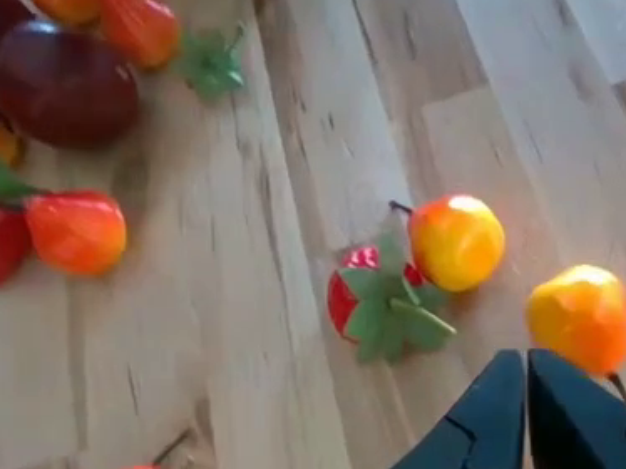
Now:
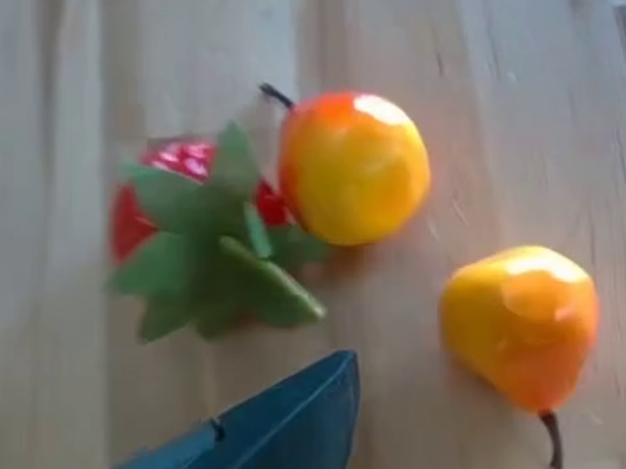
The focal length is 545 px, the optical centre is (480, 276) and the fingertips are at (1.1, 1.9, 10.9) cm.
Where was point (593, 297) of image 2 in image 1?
[621, 290]
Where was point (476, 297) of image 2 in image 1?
[546, 305]
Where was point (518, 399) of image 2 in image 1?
[589, 368]
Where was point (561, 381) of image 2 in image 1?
[613, 351]
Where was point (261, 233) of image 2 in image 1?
[412, 292]
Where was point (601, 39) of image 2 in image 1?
[608, 112]
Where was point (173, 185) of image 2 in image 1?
[361, 274]
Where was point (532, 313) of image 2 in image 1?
[582, 309]
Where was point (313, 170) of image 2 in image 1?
[433, 249]
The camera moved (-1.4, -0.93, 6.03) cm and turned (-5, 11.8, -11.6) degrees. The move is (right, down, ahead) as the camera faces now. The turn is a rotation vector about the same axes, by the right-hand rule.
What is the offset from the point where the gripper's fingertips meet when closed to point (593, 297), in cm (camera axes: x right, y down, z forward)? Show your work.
Match in image 1: (621, 290)
Lens distortion: small
With the camera's turn undone = (621, 290) rotated by (5, -11.8, 11.6) degrees = (506, 259)
Shift in x = 506 - 593 = -87 px
Pixels from centre = 506 - 480 = 26 px
Depth = (focal length * move right - pixels from centre * move ahead) / shift = (545 * (-1.4) - 26 * 6.03) / (-87) = (-763 - 156.78) / (-87) = -919.78 / (-87) = 10.6 cm
Right of the camera = (x - centre x) * depth / focal length = (593 - 480) * 10.6 / 545 = 2.2 cm
Down from the camera = (y - centre y) * depth / focal length = (297 - 276) * 10.6 / 545 = 0.4 cm
From the fingertips = (right, down, depth) - fingertips = (2.2, 0.4, 10.6) - (1.1, 1.9, 10.9) = (1.1, -1.5, -0.3) cm
Between the fingers? maybe
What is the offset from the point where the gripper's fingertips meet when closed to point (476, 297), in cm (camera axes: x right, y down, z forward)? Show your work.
Match in image 1: (546, 305)
Lens distortion: small
With the camera's turn undone = (546, 305) rotated by (5, -11.8, 11.6) degrees = (432, 259)
Shift in x = 432 - 476 = -44 px
Pixels from centre = 432 - 480 = -48 px
Depth = (focal length * move right - pixels from centre * move ahead) / shift = (545 * (-1.4) - (-48) * 6.03) / (-44) = (-763 - (-289.44)) / (-44) = -473.56 / (-44) = 10.8 cm
Right of the camera = (x - centre x) * depth / focal length = (476 - 480) * 10.8 / 545 = -0.1 cm
Down from the camera = (y - centre y) * depth / focal length = (297 - 276) * 10.8 / 545 = 0.4 cm
From the fingertips = (right, down, depth) - fingertips = (-0.1, 0.4, 10.8) - (1.1, 1.9, 10.9) = (-1.2, -1.5, -0.1) cm
Between the fingers? maybe
